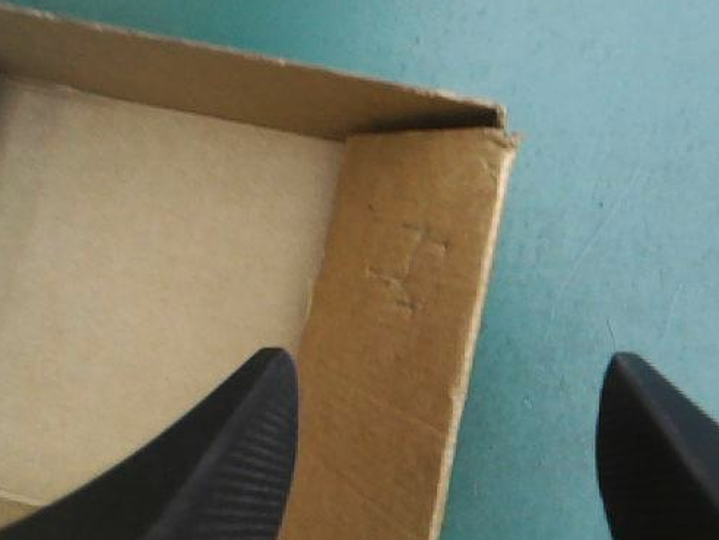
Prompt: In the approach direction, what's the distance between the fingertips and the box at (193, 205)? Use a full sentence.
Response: Measured along the approach axis, the fingertips are short of the box at (193, 205) by 18.9 centimetres.

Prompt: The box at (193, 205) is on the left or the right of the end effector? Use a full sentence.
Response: Measured against the claw, the box at (193, 205) lies left.

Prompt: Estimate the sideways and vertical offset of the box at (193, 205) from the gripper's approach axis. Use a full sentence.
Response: The in-plane displacement from the gripper axis to the box at (193, 205) amounts to 10.8 centimetres to the left and 3.4 centimetres down.

